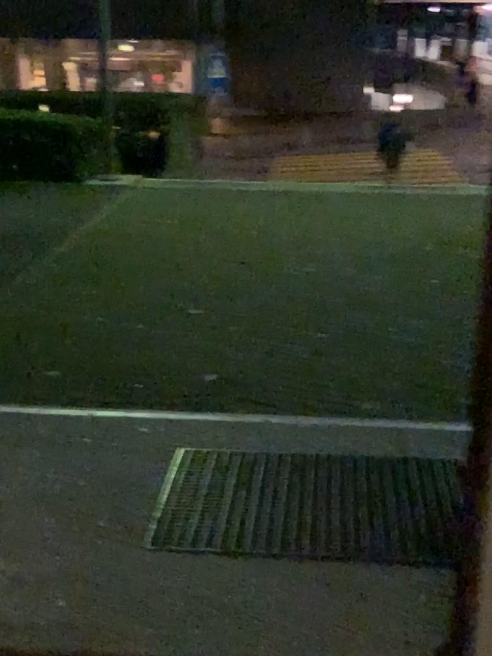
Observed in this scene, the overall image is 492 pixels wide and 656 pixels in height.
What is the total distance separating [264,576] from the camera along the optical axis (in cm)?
261

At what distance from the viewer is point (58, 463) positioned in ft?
10.9

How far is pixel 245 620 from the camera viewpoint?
7.89 ft

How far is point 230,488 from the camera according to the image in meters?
3.14

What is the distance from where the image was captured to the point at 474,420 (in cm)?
205

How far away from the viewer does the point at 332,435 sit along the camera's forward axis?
3.58m

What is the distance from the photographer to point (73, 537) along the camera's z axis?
281cm

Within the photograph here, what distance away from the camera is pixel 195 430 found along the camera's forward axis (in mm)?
3669
